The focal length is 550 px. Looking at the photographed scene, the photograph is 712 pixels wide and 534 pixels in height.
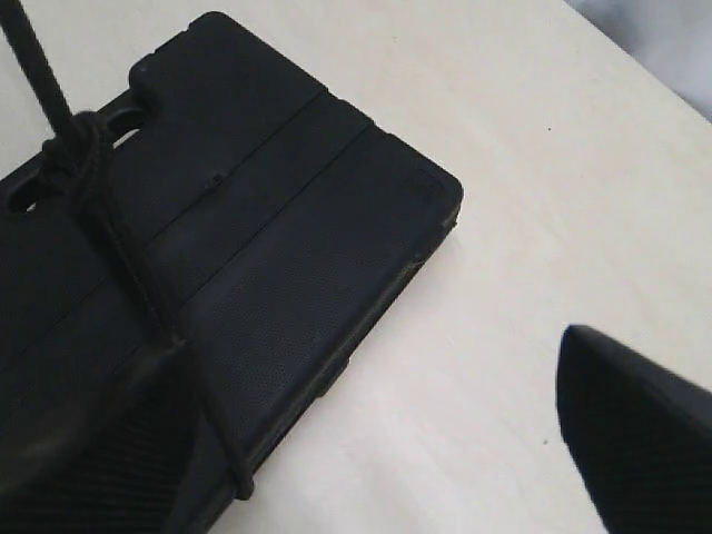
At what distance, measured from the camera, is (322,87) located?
0.340 meters

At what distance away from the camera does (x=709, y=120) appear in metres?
0.445

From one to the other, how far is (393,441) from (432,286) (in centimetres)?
10.0

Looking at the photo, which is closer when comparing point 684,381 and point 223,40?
point 684,381

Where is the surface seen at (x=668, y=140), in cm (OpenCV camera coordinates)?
(24.2, -8.1, 42.8)

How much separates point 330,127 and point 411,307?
125 millimetres

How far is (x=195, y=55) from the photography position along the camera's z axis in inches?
13.38

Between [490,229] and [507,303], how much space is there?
53 mm

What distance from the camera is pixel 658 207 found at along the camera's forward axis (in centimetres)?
40.3

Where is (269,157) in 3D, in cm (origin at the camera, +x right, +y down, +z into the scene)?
(-4.9, -5.1, 31.6)

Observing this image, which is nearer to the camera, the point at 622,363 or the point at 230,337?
the point at 622,363

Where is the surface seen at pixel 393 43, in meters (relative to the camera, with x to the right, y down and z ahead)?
(0.031, -0.161, 0.438)

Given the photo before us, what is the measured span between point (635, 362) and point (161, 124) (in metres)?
0.287

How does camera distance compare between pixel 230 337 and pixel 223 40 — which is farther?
pixel 223 40

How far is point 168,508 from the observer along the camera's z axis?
10.6 cm

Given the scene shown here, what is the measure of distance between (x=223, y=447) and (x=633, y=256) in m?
0.299

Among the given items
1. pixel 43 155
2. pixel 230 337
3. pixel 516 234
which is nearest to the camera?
pixel 230 337

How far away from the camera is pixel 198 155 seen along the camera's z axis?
1.022 ft

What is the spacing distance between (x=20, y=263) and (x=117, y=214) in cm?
5.1

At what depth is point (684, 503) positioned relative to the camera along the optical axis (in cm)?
7.6

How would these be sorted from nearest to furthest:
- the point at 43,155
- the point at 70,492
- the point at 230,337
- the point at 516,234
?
the point at 70,492
the point at 230,337
the point at 43,155
the point at 516,234

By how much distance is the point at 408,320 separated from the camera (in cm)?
35.0

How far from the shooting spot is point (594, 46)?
1.511ft
